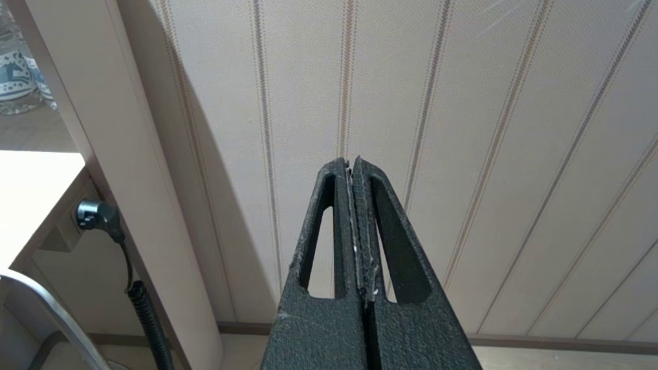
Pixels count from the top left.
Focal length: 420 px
the spot at (x=253, y=26) vs the wall plug seen at (x=94, y=215) depth delta: 3.6 inches
the spot at (x=120, y=301) vs the spot at (x=655, y=149) depth delta: 13.9 inches
the spot at (x=239, y=312) vs the spot at (x=631, y=295) depth delta: 7.3 inches
estimated depth of the spot at (x=611, y=313): 33.6 inches
